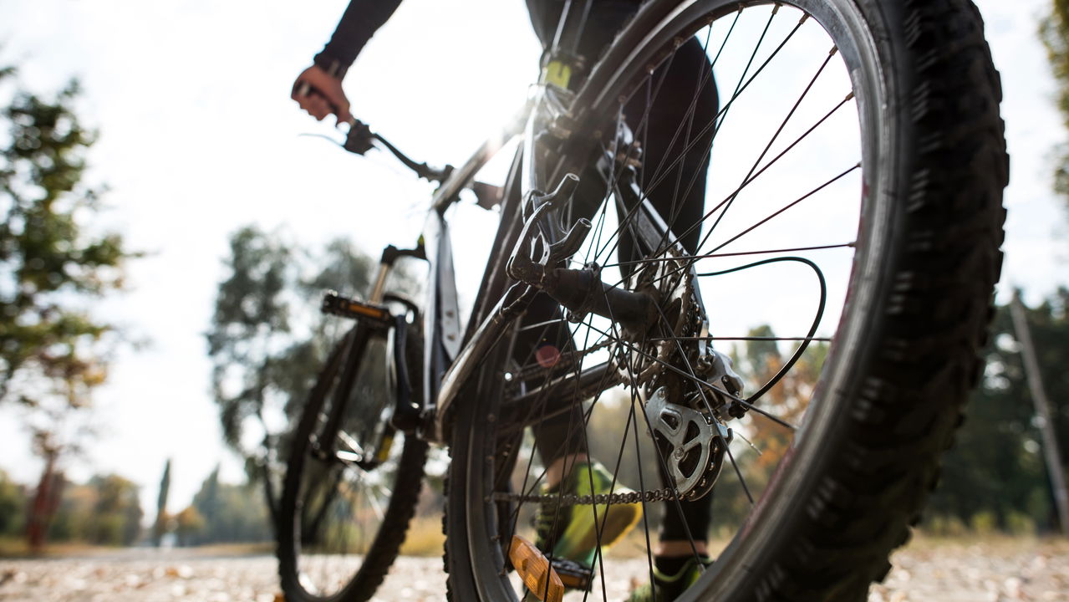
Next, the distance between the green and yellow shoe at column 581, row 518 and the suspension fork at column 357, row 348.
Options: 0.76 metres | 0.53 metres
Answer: 0.76 metres
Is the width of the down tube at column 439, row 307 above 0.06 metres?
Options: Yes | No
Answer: No
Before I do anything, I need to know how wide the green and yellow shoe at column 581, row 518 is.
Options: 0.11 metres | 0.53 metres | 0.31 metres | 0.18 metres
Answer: 0.11 metres
